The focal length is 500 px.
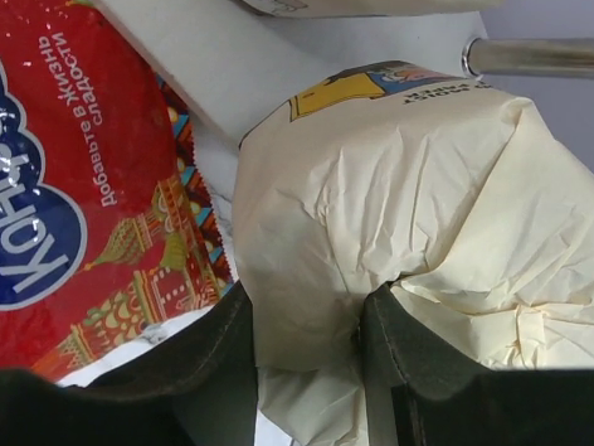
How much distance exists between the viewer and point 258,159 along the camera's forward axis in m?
0.14

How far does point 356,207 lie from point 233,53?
0.491 ft

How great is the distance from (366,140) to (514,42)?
260mm

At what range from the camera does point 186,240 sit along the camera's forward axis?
0.942 feet

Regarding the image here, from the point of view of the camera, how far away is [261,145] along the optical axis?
150 millimetres

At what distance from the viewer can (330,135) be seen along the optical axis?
0.12 m

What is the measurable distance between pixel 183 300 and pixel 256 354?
0.651 feet

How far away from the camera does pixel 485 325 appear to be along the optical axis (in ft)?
0.43

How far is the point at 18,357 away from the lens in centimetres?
23.6

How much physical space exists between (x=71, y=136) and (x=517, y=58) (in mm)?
273

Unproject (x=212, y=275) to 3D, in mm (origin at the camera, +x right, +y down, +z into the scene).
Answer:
(-53, 32, 314)

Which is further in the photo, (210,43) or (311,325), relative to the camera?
(210,43)

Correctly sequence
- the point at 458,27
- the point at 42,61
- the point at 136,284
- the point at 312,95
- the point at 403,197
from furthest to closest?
the point at 458,27 → the point at 136,284 → the point at 42,61 → the point at 312,95 → the point at 403,197

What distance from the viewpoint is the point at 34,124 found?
0.20 m

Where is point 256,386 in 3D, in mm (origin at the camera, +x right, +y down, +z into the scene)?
(-9, 35, 107)

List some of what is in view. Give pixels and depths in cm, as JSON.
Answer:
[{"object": "cream paper-wrapped cylindrical roll", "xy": [431, 238], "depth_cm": 12.2}]

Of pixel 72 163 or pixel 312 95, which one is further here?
pixel 72 163

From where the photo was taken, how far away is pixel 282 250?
0.397 ft
